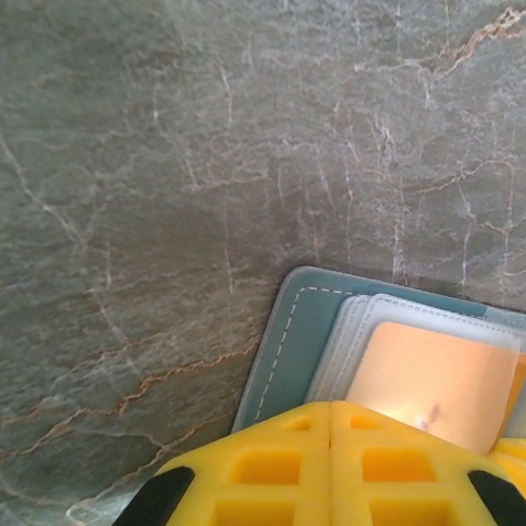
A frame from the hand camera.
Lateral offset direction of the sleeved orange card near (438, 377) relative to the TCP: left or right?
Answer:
right
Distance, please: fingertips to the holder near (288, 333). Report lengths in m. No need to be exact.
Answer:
0.02 m
